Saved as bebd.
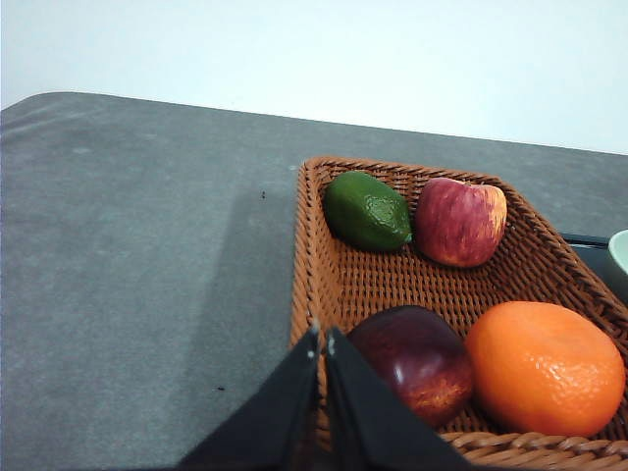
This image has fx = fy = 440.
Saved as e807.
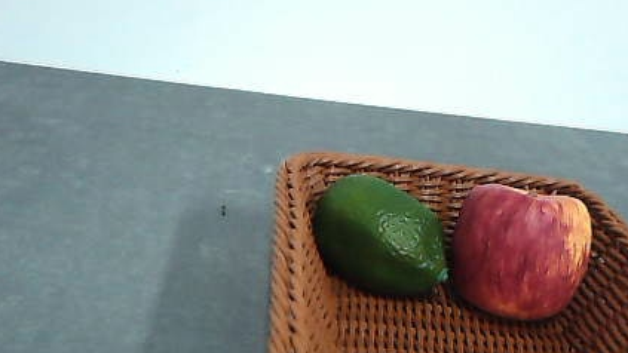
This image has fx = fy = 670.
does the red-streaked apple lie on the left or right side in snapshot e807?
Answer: right
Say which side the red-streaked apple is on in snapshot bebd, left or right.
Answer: right
